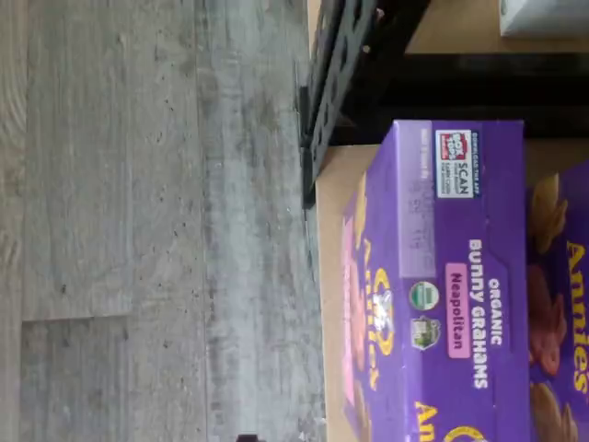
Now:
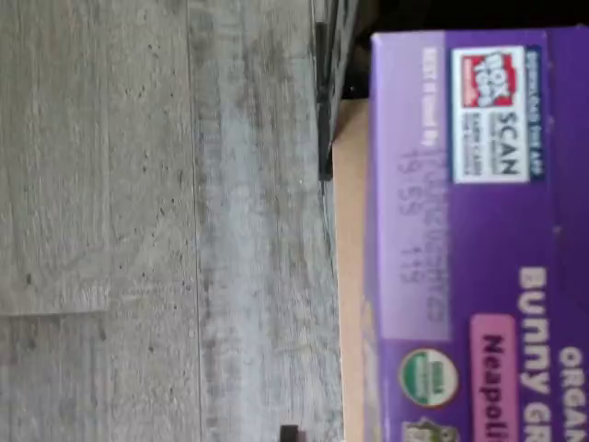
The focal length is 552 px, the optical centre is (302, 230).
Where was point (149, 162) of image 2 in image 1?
[165, 194]
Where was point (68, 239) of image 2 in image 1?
[97, 256]
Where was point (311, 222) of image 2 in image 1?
[296, 242]
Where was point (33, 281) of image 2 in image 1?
[67, 291]
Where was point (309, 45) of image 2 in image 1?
[294, 103]
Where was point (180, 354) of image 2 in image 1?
[190, 349]
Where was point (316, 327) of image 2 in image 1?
[300, 326]
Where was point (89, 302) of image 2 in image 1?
[115, 308]
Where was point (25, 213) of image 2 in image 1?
[61, 234]
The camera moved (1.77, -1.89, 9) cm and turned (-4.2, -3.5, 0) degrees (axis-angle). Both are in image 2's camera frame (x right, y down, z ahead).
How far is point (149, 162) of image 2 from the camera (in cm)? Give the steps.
Same point in image 1: (165, 194)
Lens distortion: small
With the camera's turn undone = (165, 194) rotated by (4.2, 3.5, 0) degrees = (199, 154)
Parallax in x = 199 - 149 = 50 px
Pixels from centre = 199 - 302 = -103 px
Depth = (focal length * move right - pixels from centre * move ahead) / parallax = (552 * 1.77 - (-103) * 9) / 50 = (977.04 - (-927)) / 50 = 1904.04 / 50 = 38.1 cm
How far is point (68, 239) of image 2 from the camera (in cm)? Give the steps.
Same point in image 1: (97, 256)
Lens distortion: small
With the camera's turn undone = (97, 256) rotated by (4.2, 3.5, 0) degrees = (135, 215)
Parallax in x = 135 - 68 = 67 px
Pixels from centre = 135 - 302 = -167 px
Depth = (focal length * move right - pixels from centre * move ahead) / parallax = (552 * 1.77 - (-167) * 9) / 67 = (977.04 - (-1503)) / 67 = 2480.04 / 67 = 37.0 cm
